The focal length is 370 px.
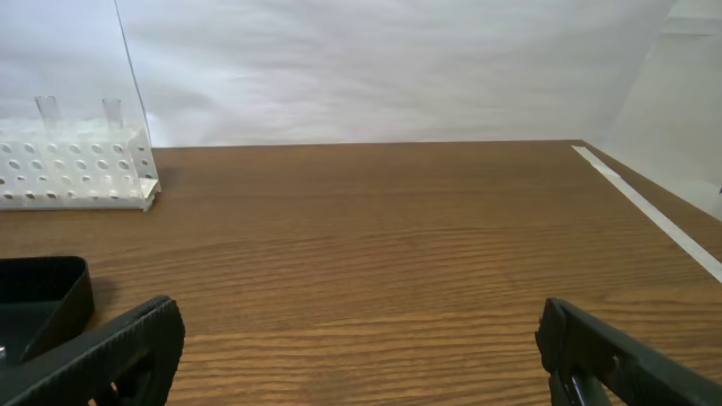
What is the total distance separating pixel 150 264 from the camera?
0.36 meters

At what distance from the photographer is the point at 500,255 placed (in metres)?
0.40

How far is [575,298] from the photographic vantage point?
354 millimetres

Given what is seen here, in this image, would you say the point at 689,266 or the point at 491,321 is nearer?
the point at 491,321

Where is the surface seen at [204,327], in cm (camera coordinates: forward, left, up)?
(30.2, 12.7, -10.0)

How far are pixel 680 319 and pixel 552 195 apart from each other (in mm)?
223

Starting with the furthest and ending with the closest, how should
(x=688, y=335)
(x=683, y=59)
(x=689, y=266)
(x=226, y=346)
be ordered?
(x=683, y=59) > (x=689, y=266) > (x=688, y=335) > (x=226, y=346)

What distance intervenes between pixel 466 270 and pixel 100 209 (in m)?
0.43

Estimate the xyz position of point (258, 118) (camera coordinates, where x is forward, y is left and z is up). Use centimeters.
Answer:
(59.3, 16.1, 14.1)

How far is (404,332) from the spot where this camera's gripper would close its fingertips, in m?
0.23

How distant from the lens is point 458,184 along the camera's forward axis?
539mm

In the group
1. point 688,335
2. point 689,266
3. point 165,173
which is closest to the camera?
point 688,335

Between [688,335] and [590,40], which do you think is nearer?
[688,335]

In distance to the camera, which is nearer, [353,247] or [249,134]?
[353,247]

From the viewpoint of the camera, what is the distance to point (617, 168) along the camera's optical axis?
61.6cm

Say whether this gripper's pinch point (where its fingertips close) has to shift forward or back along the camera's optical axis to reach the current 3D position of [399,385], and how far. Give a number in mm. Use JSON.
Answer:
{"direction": "forward", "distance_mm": 169}

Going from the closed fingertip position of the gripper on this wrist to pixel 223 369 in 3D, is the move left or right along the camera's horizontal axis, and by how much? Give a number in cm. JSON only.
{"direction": "left", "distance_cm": 10.0}

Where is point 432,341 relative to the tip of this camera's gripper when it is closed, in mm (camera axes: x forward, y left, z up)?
(204, -60, -80)

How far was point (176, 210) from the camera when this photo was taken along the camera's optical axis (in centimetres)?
44.6

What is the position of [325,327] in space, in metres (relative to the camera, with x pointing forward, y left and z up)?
(0.309, 0.028, -0.101)

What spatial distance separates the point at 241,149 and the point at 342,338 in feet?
1.31

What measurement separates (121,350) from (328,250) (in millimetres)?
319

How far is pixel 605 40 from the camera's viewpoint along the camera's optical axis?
2.022 ft

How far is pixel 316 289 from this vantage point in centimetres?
34.6

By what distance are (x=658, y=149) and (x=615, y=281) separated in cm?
40.3

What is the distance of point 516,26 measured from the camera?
58.1 cm

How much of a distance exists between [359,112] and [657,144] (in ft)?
1.71
